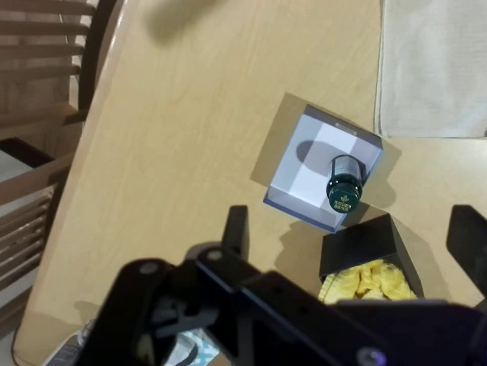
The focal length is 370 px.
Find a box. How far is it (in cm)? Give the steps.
Position in the image: (325, 139)
Endpoints: (302, 220), (346, 121)
Apparent size = √((346 - 302)² + (220 - 121)²) = 108 px
Actual size ≈ 16.7 cm
Distance = focal length × actual size / apparent size = 370 × 16.7 / 108 = 57.2 cm
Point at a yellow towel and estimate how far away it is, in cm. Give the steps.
Position in the image: (374, 280)
Endpoints: (323, 283), (405, 278)
Apparent size = √((405 - 323)² + (283 - 278)²) = 82 px
Actual size ≈ 11.8 cm
Distance = focal length × actual size / apparent size = 370 × 11.8 / 82 = 53.2 cm
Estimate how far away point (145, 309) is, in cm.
9.1
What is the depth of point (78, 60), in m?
0.818
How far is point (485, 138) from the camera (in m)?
0.533
